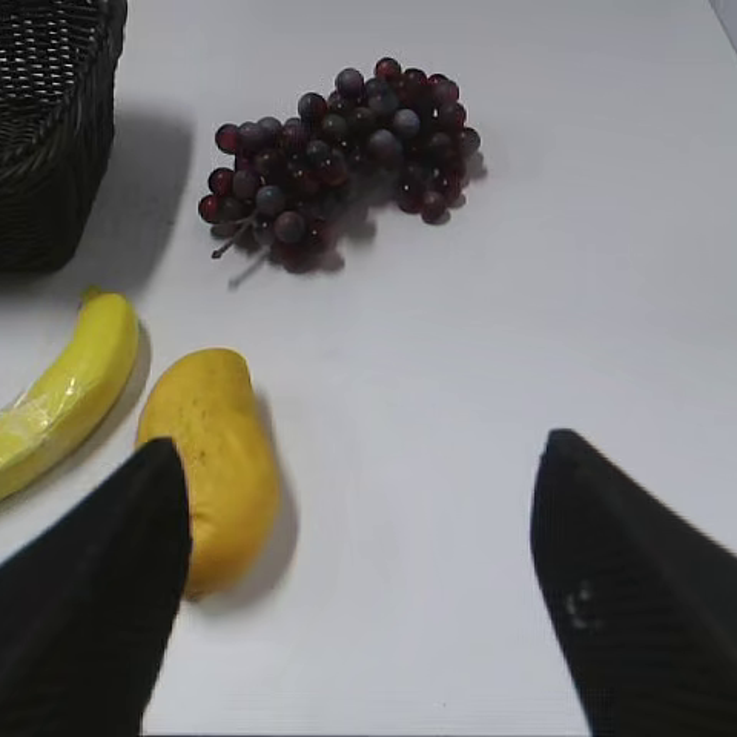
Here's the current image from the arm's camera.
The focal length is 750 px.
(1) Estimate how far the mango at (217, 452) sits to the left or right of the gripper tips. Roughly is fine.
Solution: 2 in to the left or so.
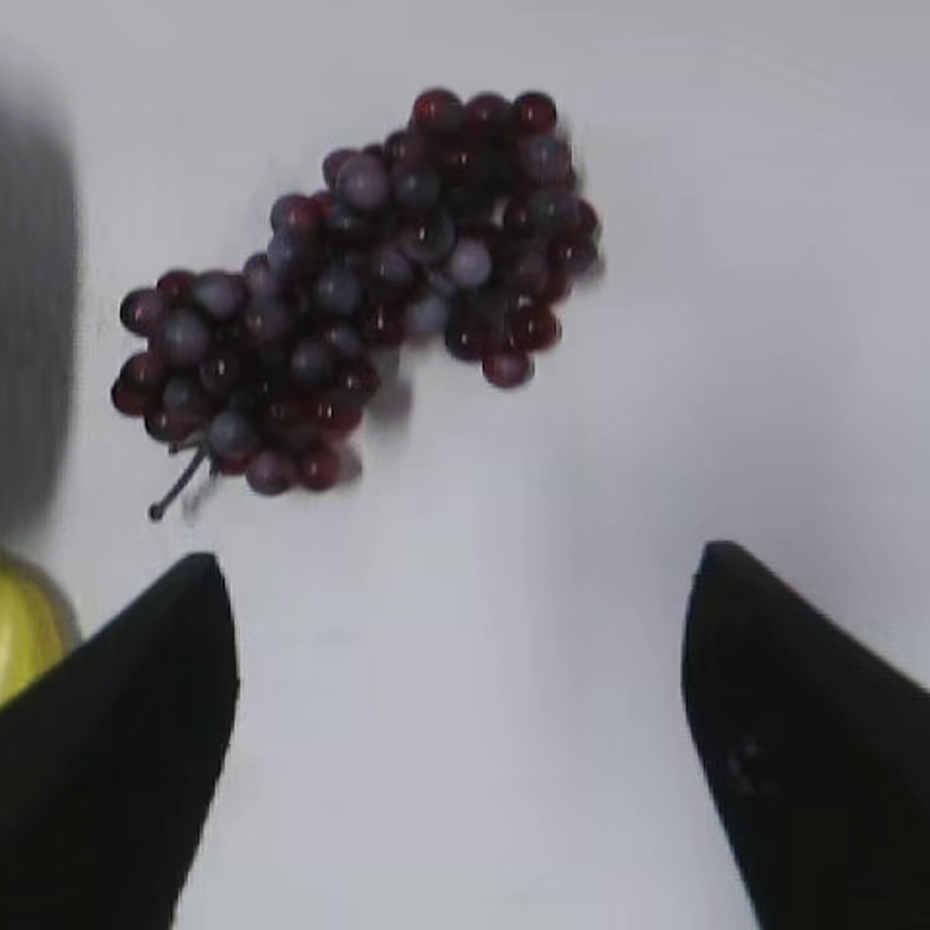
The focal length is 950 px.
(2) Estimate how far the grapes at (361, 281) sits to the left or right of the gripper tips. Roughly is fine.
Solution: 1 in to the left or so.
